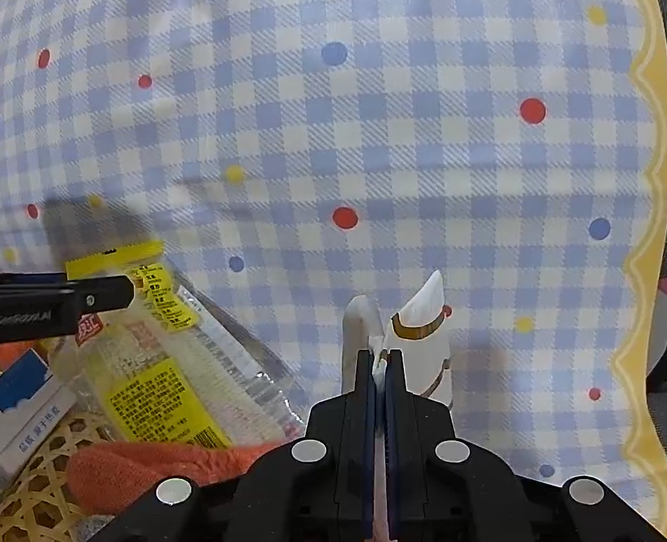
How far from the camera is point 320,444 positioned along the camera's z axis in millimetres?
81

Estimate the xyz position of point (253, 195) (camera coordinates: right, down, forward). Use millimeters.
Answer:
(-51, -48, 269)

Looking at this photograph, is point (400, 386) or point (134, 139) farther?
point (134, 139)

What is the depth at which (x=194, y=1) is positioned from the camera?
0.23 metres

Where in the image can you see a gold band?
[421, 335]

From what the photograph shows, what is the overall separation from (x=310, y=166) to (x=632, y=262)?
21.6 centimetres

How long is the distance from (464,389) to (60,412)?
0.830 ft

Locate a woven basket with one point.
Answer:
(22, 510)

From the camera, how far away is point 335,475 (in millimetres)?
77

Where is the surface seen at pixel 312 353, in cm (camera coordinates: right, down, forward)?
(-1.6, 6.1, 31.8)

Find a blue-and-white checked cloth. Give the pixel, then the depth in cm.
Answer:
[372, 97], 23.2 cm

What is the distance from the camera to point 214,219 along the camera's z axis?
0.931ft

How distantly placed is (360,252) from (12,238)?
0.30 meters

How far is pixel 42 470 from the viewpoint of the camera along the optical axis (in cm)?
15.6

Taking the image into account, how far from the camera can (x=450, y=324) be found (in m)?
0.28

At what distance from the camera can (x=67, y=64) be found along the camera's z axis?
0.24m

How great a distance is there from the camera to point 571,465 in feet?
0.71

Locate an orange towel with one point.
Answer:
[148, 468]

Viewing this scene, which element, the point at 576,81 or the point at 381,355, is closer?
the point at 381,355

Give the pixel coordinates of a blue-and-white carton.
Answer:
(15, 412)

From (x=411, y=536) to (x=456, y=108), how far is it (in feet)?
0.72

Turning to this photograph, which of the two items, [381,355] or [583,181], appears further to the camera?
[583,181]
